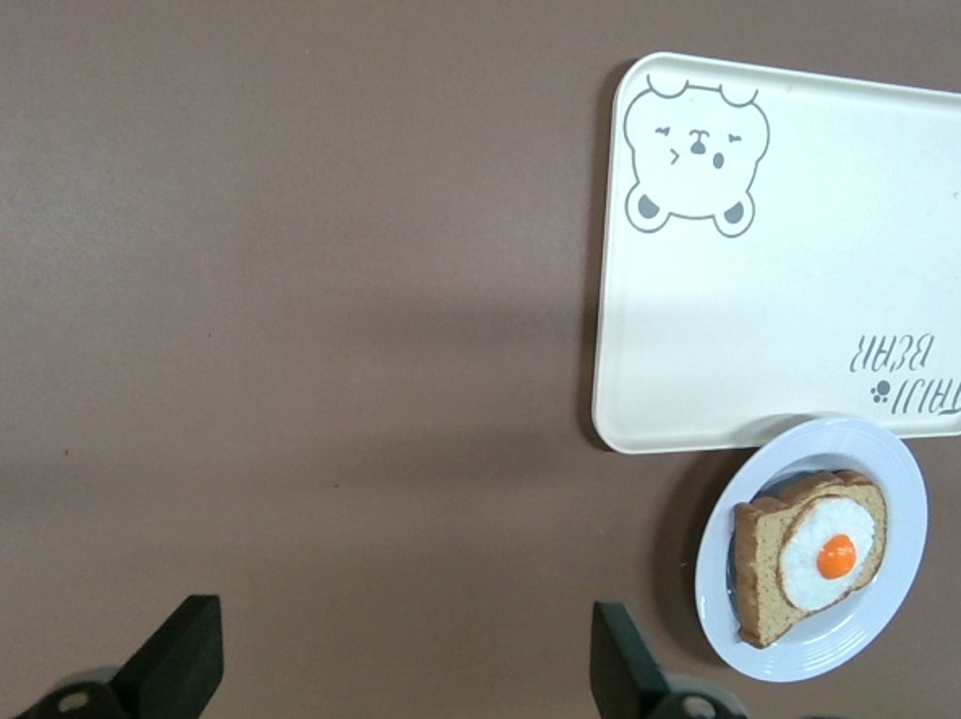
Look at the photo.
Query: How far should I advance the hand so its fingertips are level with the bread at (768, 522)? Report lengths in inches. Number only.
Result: 11.1
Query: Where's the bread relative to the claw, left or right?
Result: right
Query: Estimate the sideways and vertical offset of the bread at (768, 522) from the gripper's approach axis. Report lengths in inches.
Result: right by 9.5 / down by 2.1
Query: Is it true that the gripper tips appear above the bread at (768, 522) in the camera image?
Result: no
